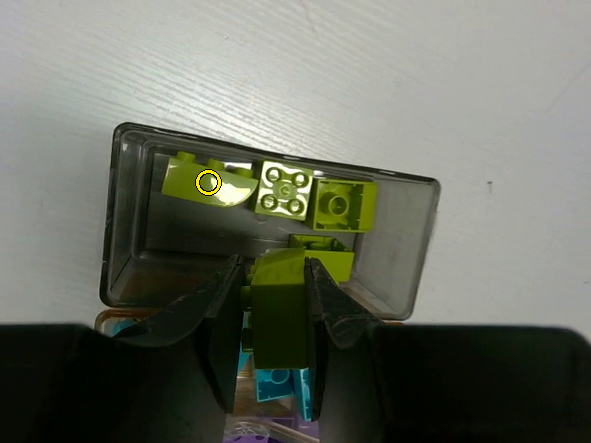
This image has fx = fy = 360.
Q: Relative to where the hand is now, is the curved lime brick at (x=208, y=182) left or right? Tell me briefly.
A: Going by the photo, left.
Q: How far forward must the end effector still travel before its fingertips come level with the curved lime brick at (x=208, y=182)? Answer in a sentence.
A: That'd be 5.4 centimetres.
